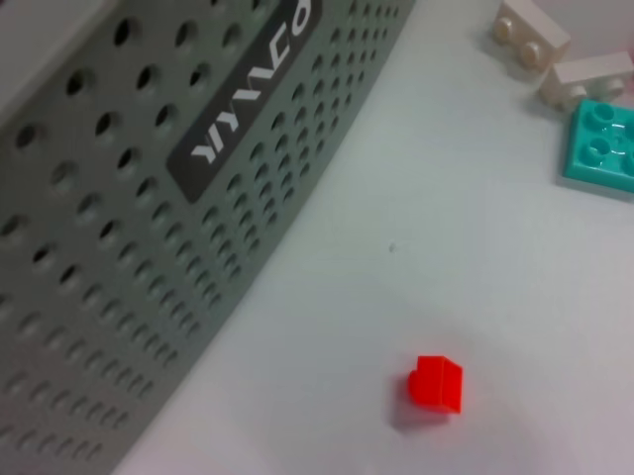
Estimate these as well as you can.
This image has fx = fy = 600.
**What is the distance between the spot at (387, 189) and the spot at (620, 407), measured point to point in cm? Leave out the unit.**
11.0

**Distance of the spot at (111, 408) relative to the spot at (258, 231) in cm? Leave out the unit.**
6.3

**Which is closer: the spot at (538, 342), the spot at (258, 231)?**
spot at (258, 231)

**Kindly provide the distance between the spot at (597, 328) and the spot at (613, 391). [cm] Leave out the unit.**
2.2

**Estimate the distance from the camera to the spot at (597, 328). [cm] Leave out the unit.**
21.3

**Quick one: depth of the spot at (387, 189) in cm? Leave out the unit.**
23.5

